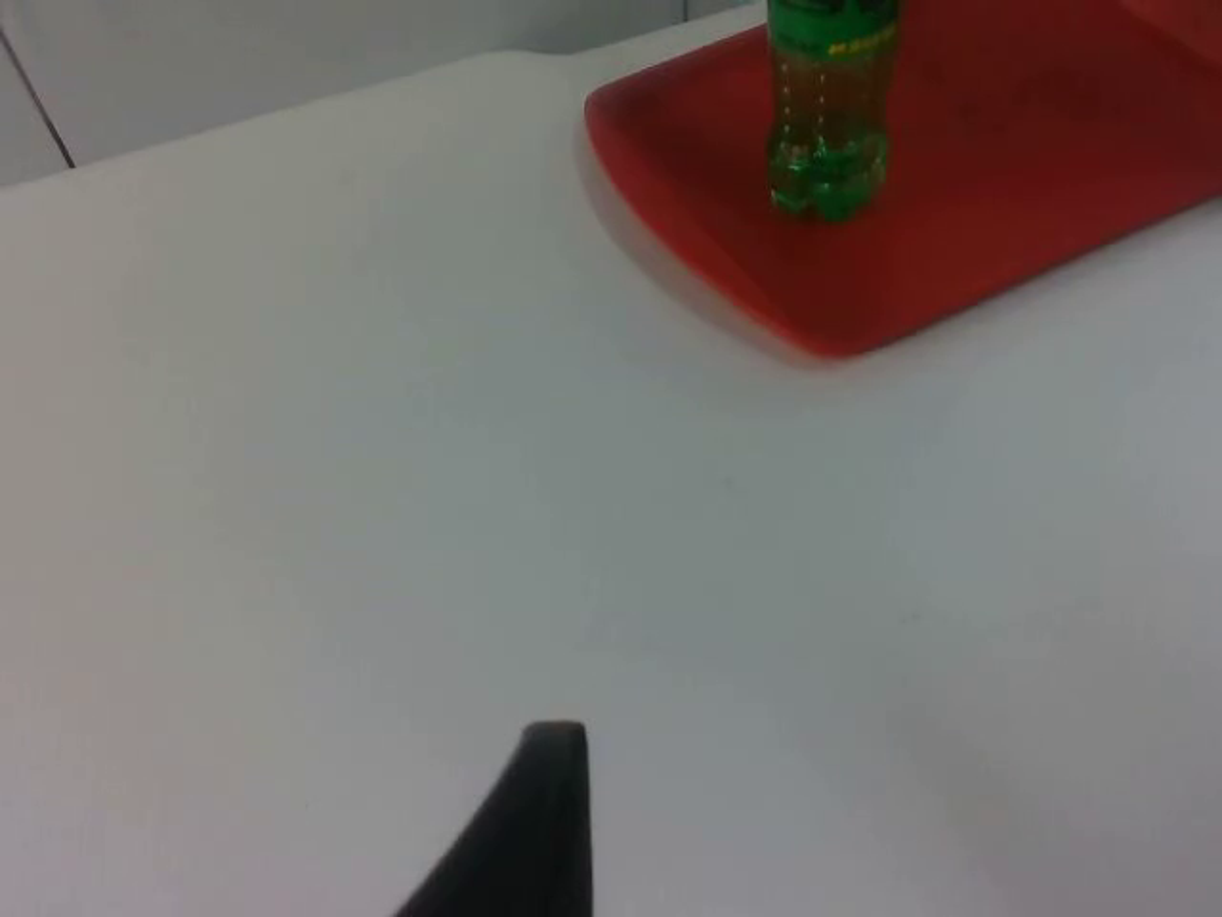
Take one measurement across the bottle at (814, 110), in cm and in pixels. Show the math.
Physical size ≈ 5.2 cm
Edge pixels: (774, 110), (883, 110)
Apparent size = 883 - 774 = 109 px
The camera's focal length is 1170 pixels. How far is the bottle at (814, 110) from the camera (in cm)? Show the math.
Distance = focal length * physical size / apparent size = 1170 * 5.2 / 109 = 55.8 cm
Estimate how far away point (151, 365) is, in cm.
58.6
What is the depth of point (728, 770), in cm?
42.4
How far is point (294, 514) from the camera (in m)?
0.517
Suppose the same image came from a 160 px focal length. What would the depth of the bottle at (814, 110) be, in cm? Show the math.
Distance = focal length * physical size / apparent size = 160 * 5.2 / 109 = 7.6 cm
